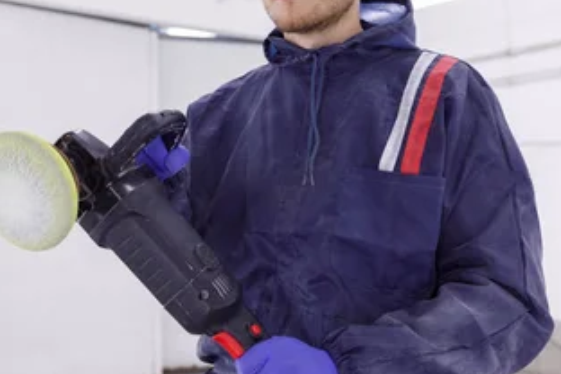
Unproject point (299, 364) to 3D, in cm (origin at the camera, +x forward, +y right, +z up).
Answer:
(89, 2, -23)

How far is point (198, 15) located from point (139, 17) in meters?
0.49

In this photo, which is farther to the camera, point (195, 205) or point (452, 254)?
point (195, 205)

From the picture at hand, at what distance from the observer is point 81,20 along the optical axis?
433 centimetres

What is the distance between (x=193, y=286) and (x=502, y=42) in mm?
4798

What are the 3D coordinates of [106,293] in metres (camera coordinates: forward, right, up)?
(4.47, -1.16, -0.72)

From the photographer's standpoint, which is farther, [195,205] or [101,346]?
[101,346]

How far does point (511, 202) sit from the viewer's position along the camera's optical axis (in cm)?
99

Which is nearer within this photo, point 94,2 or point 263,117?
point 263,117

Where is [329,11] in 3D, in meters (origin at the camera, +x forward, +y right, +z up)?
(1.12, 0.08, 0.29)

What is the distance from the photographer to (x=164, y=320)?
484 cm

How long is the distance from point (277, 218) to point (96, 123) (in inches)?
141

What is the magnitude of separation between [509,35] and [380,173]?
4.63m

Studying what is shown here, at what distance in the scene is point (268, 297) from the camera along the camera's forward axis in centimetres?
106

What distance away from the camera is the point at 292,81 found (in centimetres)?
117

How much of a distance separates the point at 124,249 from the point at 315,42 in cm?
47

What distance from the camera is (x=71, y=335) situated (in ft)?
14.0

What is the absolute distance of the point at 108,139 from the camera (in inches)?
174

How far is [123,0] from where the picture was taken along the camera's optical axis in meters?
4.36

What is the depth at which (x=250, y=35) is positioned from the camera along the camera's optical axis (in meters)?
5.13

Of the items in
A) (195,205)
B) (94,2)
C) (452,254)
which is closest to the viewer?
(452,254)

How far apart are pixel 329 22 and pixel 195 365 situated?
421 centimetres

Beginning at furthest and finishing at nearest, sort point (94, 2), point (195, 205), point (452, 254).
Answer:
1. point (94, 2)
2. point (195, 205)
3. point (452, 254)
